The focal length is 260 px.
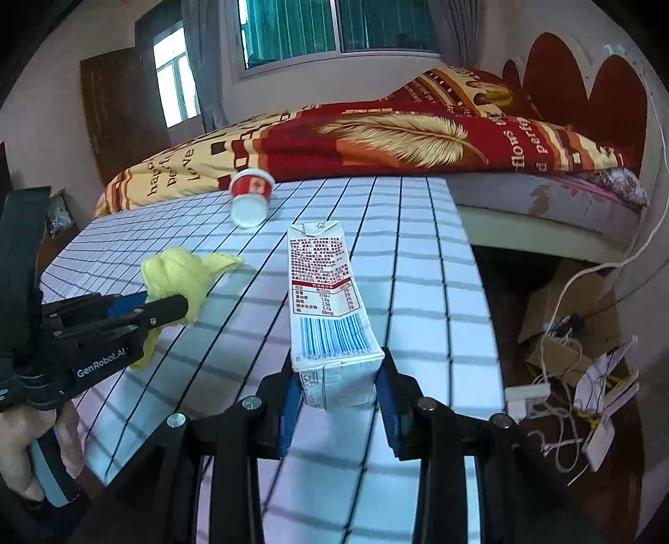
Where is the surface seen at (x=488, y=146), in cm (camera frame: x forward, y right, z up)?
(37.9, 29.3, 27.6)

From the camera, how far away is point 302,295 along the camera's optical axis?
124 millimetres

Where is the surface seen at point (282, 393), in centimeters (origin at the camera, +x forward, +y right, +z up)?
(8.1, -1.9, -3.6)

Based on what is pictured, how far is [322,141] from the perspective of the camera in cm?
44.5

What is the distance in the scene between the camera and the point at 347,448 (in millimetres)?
124

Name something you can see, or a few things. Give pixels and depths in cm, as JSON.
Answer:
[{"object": "white drink carton", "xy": [325, 293], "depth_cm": 12.5}]

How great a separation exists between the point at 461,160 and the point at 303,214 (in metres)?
0.317

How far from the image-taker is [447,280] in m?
0.215

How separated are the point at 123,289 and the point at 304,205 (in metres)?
0.307

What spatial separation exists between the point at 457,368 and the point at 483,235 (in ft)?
1.595

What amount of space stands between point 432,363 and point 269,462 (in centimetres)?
12.1

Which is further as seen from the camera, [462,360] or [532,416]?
[532,416]

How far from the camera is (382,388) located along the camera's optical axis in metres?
0.095

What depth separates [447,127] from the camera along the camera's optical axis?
40.5 centimetres

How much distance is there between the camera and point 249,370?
17.2 cm

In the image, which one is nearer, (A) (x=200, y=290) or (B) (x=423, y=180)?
(A) (x=200, y=290)

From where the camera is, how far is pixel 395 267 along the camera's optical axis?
0.236 metres

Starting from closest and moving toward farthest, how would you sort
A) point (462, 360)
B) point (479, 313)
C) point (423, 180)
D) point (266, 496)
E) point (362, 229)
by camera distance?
point (266, 496) → point (462, 360) → point (479, 313) → point (362, 229) → point (423, 180)
